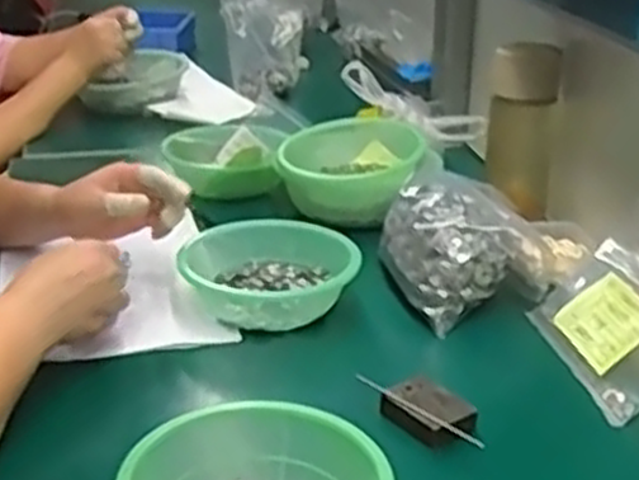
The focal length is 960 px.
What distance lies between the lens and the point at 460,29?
1.33 m

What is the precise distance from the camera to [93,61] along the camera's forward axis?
4.746 ft

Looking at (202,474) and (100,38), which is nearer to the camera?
(202,474)

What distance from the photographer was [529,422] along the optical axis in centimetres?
90.1

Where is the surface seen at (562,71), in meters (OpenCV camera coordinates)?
(0.258, -0.179, 1.049)

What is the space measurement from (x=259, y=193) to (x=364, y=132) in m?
0.16

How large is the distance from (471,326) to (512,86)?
0.28 metres

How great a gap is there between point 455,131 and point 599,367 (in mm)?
572

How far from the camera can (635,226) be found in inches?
34.32

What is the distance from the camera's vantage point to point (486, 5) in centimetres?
128.5

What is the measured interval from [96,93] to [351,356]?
30.93 inches

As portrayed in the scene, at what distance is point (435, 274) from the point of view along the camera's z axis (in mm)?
869

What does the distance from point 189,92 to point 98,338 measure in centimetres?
84.2

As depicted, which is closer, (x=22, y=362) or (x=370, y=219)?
(x=22, y=362)

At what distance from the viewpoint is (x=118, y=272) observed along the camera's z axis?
78.9cm

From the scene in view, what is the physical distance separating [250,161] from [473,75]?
40.1cm

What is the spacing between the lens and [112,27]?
1.50 meters

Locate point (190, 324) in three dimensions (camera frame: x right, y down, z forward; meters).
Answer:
(-0.118, 0.077, 0.873)

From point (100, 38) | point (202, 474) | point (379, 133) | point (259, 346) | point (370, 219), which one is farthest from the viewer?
point (100, 38)

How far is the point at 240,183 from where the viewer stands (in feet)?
3.81

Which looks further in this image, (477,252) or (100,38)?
(100,38)

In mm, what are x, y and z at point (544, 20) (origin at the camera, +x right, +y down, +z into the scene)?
(257, -251, 1128)

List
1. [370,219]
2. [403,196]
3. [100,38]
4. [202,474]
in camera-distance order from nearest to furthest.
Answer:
[202,474] < [403,196] < [370,219] < [100,38]
